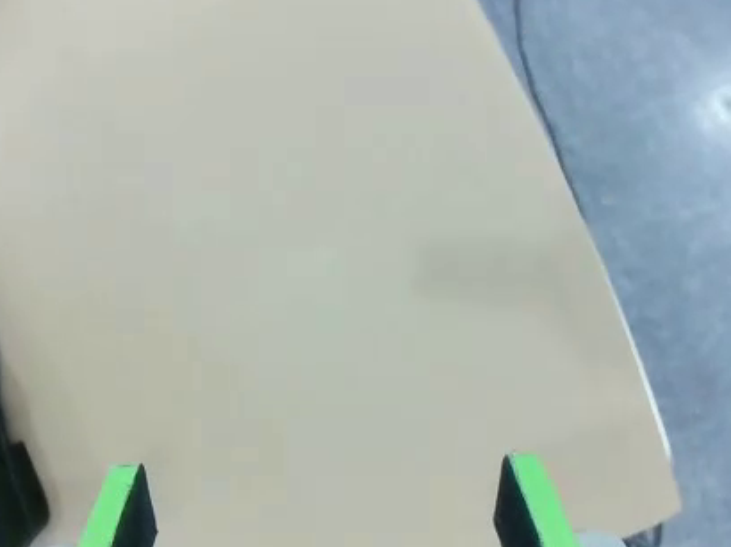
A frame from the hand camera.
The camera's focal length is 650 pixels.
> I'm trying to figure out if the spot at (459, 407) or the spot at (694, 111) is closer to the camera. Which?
The spot at (459, 407)
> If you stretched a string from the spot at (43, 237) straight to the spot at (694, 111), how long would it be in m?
Approximately 1.204 metres
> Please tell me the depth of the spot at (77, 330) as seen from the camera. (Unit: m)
Approximately 0.402 metres
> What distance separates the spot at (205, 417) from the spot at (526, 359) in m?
Approximately 0.201 metres
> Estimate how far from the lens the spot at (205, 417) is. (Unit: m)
Approximately 0.395 metres
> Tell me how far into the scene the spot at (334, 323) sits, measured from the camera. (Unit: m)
Approximately 0.377 metres
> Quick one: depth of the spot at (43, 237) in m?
Approximately 0.399 metres
